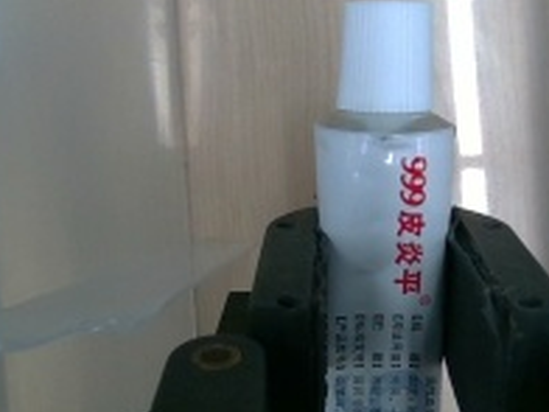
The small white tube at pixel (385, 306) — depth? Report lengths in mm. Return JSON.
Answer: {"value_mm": 91}
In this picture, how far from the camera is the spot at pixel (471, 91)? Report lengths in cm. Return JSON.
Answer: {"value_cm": 14.9}
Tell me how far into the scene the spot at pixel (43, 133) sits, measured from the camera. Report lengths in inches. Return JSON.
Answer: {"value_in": 6.3}
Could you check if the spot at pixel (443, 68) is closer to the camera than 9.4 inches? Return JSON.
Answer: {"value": true}
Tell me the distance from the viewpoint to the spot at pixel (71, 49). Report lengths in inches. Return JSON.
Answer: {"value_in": 6.2}
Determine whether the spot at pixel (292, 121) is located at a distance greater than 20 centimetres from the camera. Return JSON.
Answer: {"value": false}
